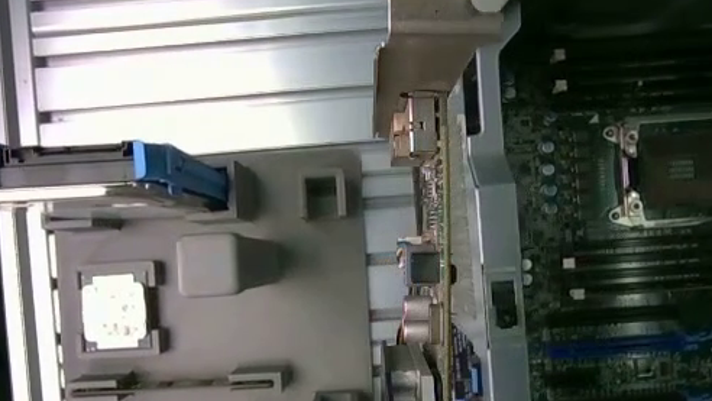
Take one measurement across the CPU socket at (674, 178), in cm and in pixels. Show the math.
True size: about 7.5 cm
Endpoints: (672, 114), (677, 224)
Size in the image = sqrt((677 - 672)^2 + (224 - 114)^2) = 110 px
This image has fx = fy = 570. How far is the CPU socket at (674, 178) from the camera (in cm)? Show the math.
Depth = focal length * true size / size in the image = 570 * 7.5 / 110 = 38.9 cm
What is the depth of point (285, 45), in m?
0.403
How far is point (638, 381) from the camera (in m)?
0.387
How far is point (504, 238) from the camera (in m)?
0.236
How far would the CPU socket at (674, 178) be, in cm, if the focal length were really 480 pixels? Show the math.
Depth = focal length * true size / size in the image = 480 * 7.5 / 110 = 32.7 cm
